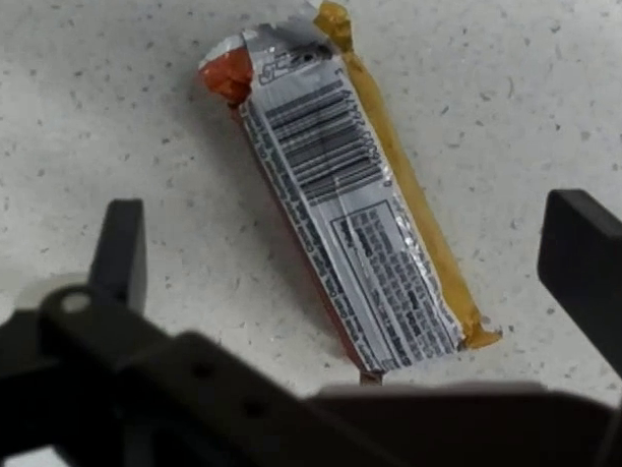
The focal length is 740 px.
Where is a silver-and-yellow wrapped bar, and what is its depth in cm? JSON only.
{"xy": [351, 211], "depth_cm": 21.7}
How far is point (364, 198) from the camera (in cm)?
21.5
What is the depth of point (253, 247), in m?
0.255
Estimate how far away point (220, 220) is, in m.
0.254
